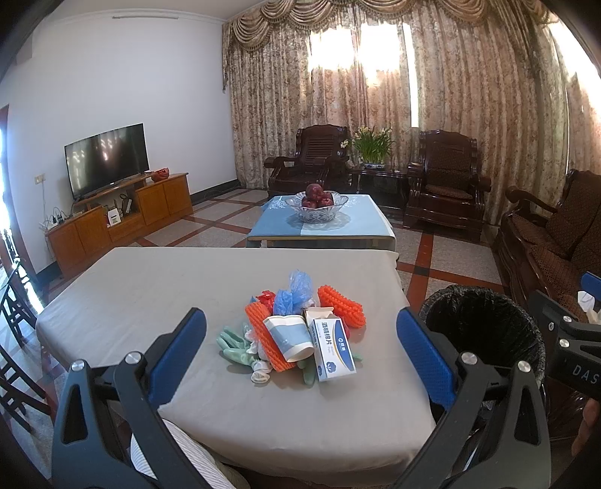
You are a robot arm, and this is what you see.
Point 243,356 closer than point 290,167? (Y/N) Y
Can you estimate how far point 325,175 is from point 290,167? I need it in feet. about 2.1ft
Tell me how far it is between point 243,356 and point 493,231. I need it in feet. about 9.0ft
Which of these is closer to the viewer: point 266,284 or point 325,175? point 266,284
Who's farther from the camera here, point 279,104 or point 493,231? point 279,104
